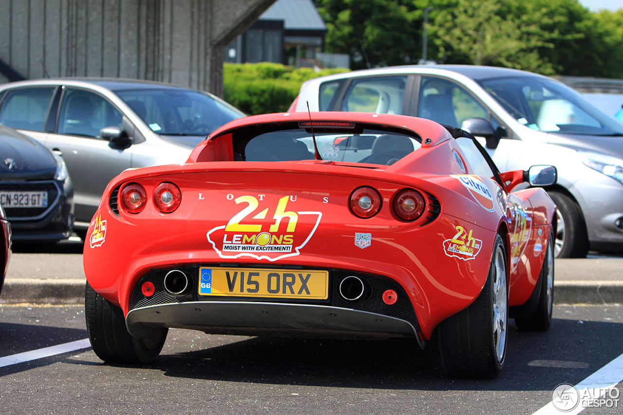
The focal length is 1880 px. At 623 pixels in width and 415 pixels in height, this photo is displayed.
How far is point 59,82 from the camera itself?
19.6 meters

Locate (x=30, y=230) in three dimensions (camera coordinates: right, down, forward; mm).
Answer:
(-2371, 197, 15875)

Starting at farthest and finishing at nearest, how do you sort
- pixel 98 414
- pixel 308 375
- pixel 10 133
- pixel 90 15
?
pixel 90 15 → pixel 10 133 → pixel 308 375 → pixel 98 414

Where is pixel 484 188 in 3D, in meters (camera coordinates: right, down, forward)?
(0.83, -0.09, 9.00)

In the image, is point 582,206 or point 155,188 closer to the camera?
point 155,188

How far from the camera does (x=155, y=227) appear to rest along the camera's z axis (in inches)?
322

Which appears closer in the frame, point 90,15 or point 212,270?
point 212,270

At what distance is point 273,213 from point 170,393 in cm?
89

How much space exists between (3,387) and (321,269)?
1486mm

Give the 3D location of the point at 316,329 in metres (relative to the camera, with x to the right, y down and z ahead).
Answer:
(0.02, 0.52, 8.09)

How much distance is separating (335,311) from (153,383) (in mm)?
1045

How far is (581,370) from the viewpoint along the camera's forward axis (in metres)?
9.34

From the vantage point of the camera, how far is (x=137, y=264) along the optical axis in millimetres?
8250

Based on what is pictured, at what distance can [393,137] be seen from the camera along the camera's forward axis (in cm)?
939

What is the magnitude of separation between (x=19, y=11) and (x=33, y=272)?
29045 millimetres

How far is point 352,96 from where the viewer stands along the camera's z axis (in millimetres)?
18828

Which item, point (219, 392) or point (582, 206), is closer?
point (219, 392)

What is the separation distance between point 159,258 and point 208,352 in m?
1.91

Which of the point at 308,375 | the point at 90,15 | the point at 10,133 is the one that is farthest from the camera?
the point at 90,15

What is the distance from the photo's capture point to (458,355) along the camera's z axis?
8414 millimetres

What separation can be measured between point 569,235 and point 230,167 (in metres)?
9.23

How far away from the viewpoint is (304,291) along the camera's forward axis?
26.0ft

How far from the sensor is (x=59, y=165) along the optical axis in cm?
1641
